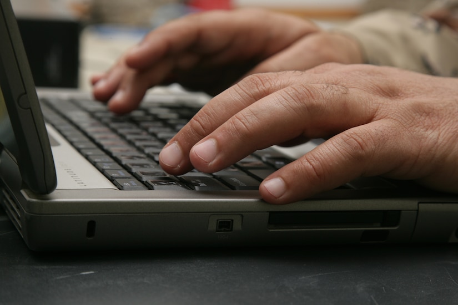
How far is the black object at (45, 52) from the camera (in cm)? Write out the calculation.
Edges: (49, 19), (49, 87)
True span ~ 5.1 cm
Span in the image = 87 - 19 = 68 px
Focal length ~ 1230 px
Distance from the camera = focal length * true span / span in the image = 1230 * 5.1 / 68 = 92.2 cm
